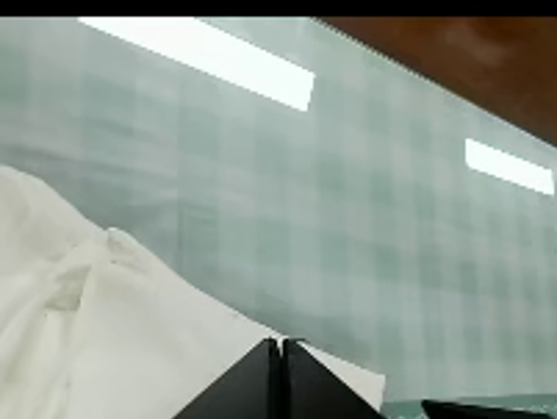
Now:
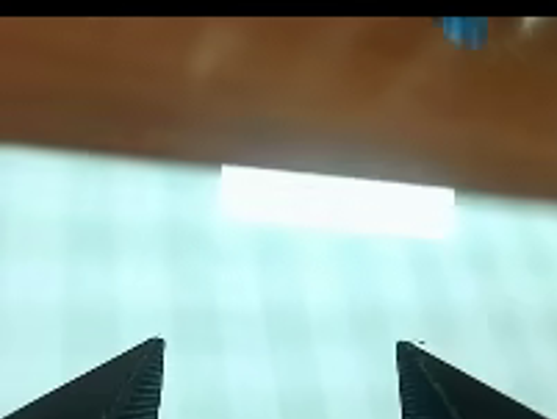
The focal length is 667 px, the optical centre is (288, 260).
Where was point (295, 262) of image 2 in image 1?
[207, 87]
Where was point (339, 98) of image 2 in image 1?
out of view
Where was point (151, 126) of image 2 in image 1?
out of view
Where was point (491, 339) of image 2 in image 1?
[360, 213]
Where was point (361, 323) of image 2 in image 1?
[257, 164]
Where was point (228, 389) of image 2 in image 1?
[126, 191]
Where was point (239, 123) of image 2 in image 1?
out of view
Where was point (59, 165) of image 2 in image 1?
out of view
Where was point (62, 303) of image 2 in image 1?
out of view
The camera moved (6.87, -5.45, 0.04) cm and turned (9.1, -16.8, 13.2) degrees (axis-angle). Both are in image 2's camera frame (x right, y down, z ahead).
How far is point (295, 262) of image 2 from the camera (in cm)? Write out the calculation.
Match in image 1: (207, 87)
Lens distortion: small
With the camera's turn undone = (207, 87) rotated by (-9.1, 16.8, -13.2) degrees = (378, 196)
Parallax in x = 378 − 295 = 83 px
Pixels from centre = 378 − 288 = 90 px
Depth = (focal length × move right − pixels from centre × move ahead) / parallax = (667 × 6.87 − 90 × 0.04) / 83 = (4582.29 − 3.6) / 83 = 4578.69 / 83 = 55.2 cm
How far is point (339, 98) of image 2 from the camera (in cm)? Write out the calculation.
Match in image 1: out of view, so can't triangulate
Depth by eye ≈ 67.0 cm
